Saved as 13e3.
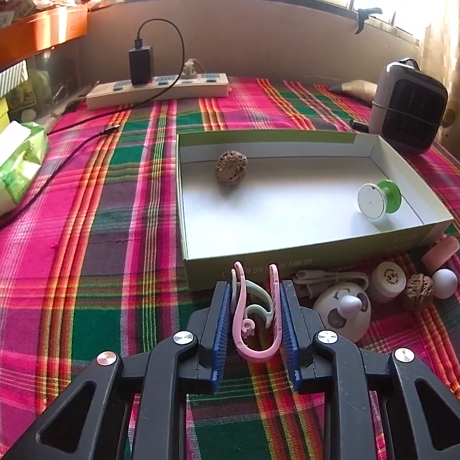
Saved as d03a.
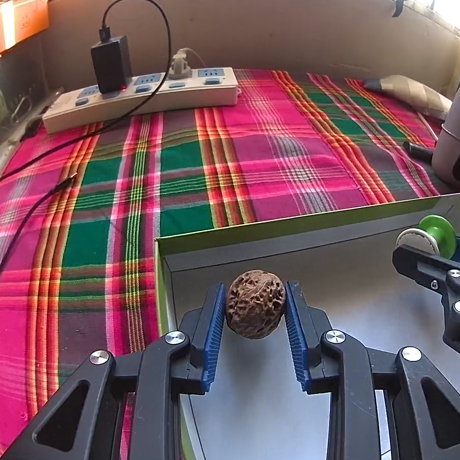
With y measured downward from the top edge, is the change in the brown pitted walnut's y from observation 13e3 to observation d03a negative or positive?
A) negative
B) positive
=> B
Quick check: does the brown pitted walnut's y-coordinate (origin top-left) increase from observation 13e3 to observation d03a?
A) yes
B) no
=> A
